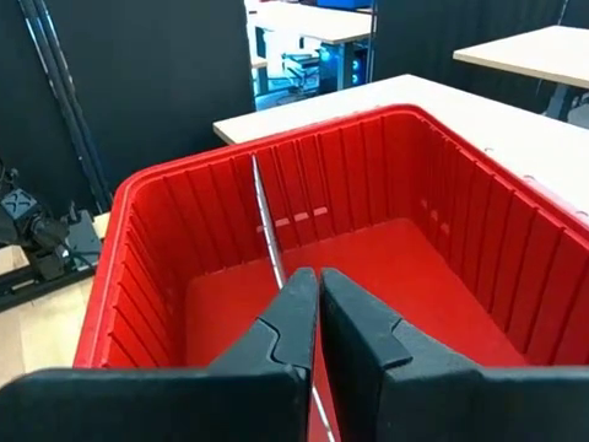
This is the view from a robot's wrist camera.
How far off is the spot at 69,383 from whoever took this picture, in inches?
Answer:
Estimated at 1.3 inches.
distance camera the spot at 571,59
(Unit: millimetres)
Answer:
1458 millimetres, roughly.
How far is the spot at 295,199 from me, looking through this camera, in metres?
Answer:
About 0.616 metres from the camera.
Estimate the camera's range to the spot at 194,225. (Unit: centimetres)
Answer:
It's about 59.5 centimetres away.
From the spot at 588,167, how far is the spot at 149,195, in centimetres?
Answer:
The distance is about 82.9 centimetres.
